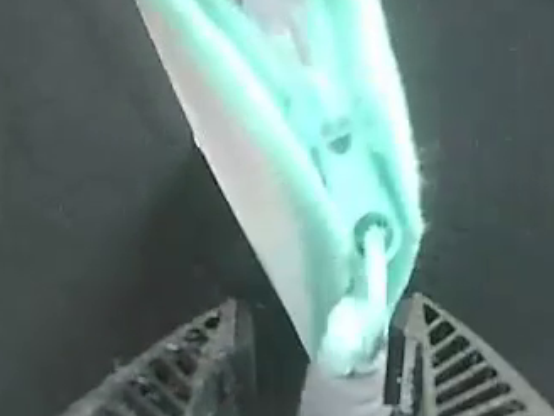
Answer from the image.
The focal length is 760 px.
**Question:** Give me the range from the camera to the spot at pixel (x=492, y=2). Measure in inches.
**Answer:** about 16.6 inches

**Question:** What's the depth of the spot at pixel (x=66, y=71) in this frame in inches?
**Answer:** about 12.6 inches

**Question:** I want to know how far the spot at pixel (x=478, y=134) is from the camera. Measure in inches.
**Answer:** about 15.0 inches

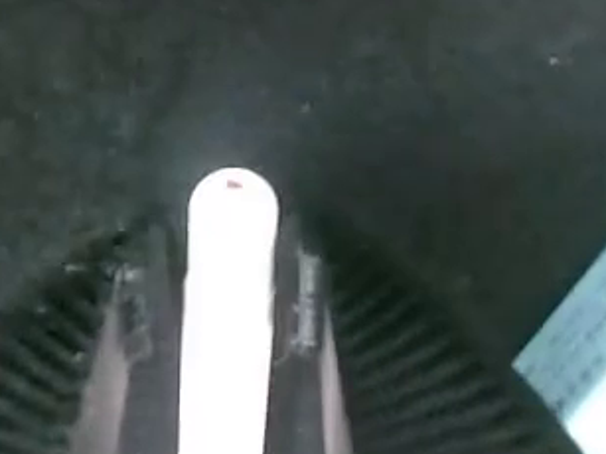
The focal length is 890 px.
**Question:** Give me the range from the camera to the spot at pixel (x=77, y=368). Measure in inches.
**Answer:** about 3.9 inches

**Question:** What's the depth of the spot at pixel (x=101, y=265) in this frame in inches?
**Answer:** about 4.5 inches

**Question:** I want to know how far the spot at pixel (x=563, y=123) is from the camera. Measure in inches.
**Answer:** about 4.4 inches

